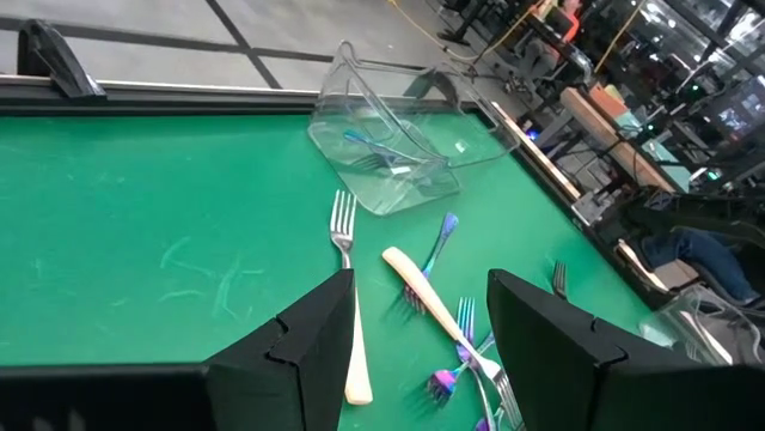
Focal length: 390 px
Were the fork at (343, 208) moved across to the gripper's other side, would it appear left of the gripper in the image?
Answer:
No
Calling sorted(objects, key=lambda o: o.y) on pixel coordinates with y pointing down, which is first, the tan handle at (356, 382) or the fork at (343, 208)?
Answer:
The fork
